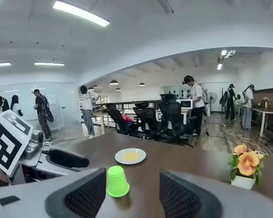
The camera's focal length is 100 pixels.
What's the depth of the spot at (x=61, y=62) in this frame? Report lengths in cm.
approximately 383.9 centimeters

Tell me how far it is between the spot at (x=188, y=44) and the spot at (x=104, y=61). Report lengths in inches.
approximately 115.1 inches

